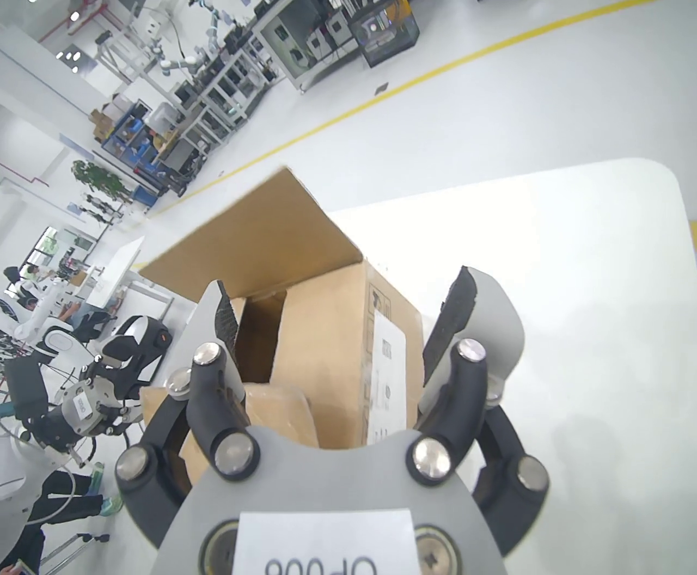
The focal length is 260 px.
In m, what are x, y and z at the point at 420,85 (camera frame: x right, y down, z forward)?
(0.548, -1.345, 1.760)

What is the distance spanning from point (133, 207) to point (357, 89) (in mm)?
5736

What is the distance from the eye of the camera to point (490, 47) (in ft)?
4.953

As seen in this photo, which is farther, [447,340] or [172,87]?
[172,87]

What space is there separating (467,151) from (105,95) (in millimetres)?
6942

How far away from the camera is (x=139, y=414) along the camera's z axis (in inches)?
13.08

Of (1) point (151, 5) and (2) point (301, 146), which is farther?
(1) point (151, 5)

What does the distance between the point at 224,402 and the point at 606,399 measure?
32.8 cm

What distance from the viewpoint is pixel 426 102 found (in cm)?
163.2

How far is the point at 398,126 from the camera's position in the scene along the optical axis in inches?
66.29

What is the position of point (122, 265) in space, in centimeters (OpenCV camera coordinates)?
(-158.4, -8.6, 182.1)

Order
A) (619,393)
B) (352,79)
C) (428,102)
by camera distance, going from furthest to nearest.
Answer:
(352,79)
(428,102)
(619,393)

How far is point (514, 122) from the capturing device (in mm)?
1167

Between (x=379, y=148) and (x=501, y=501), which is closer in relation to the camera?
(x=501, y=501)

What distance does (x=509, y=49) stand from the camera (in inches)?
55.13

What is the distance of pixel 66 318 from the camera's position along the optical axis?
3050 mm

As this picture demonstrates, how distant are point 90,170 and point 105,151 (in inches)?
20.10

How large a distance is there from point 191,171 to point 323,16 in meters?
3.373

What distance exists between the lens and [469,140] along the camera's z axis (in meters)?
1.286

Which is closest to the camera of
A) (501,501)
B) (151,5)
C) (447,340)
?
(501,501)

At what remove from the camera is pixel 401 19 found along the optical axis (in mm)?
1985

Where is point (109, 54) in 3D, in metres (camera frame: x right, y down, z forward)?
(-3.721, -3.586, 3.734)

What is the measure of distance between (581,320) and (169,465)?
35.8cm
